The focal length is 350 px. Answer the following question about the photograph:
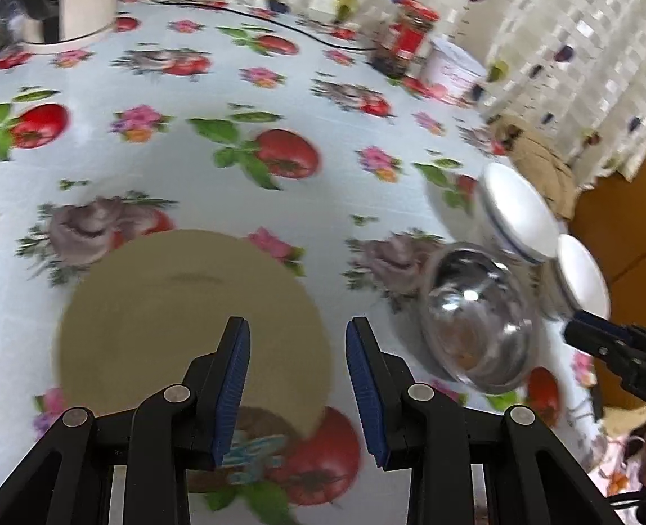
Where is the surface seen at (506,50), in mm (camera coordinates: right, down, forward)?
(416, -453, 579)

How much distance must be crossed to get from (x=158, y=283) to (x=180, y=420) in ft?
0.429

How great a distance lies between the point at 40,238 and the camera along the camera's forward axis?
7.14 inches

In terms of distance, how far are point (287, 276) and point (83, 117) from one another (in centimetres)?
24.5

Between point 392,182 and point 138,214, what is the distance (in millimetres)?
242

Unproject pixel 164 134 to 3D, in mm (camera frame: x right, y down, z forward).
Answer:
(-139, -112, 268)

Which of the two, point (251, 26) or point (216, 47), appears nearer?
point (216, 47)

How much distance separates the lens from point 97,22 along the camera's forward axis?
0.284 metres

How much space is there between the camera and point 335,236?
0.912 ft

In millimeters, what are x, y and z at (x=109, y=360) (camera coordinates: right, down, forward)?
(-109, 53, 150)

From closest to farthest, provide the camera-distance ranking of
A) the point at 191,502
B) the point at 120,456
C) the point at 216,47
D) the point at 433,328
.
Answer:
1. the point at 120,456
2. the point at 191,502
3. the point at 433,328
4. the point at 216,47

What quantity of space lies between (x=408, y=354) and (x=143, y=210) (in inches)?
8.72

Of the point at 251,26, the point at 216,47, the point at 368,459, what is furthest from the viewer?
the point at 251,26

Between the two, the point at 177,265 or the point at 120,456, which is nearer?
the point at 120,456

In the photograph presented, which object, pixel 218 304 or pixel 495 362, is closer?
pixel 218 304

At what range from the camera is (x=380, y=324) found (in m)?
0.252

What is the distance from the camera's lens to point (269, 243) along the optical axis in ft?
0.825

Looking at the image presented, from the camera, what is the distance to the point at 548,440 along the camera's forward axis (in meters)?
0.060

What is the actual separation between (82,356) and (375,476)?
18.7 centimetres

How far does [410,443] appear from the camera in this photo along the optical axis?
0.070 m

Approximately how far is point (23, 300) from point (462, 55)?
2.225 feet

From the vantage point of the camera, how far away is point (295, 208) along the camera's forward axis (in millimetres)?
278

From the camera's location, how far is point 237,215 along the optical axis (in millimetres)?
254
